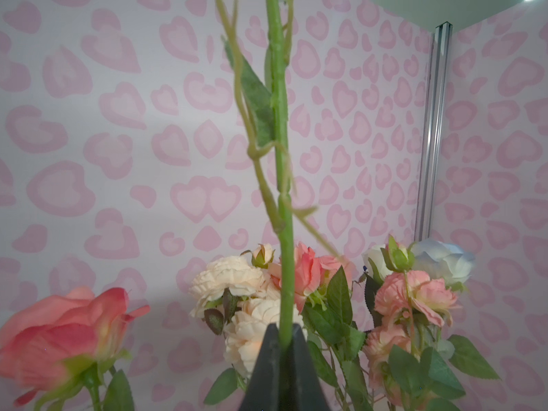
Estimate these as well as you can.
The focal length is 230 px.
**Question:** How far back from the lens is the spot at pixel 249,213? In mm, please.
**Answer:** 452

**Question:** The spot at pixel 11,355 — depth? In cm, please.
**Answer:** 15.3

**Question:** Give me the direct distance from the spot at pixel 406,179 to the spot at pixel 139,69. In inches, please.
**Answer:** 25.5

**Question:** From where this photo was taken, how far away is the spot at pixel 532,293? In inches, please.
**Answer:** 18.5

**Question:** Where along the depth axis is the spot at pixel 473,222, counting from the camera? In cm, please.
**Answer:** 56.2

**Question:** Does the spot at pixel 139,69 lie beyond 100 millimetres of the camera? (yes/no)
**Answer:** yes

